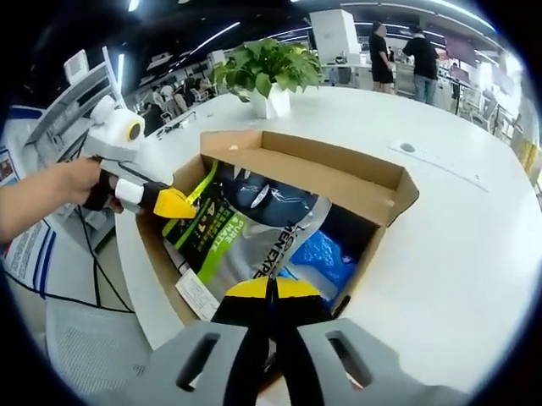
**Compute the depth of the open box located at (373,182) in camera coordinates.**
253 millimeters

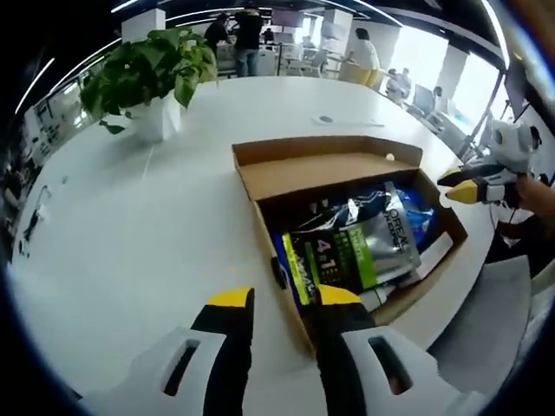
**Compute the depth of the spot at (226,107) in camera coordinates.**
514 millimeters

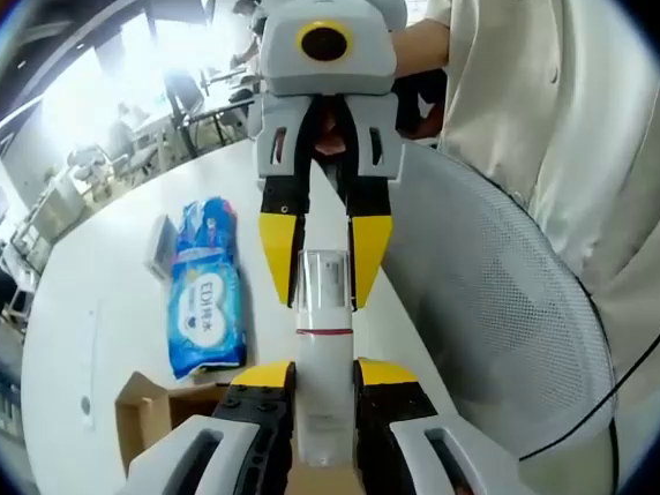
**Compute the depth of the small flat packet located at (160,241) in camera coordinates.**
350 millimeters

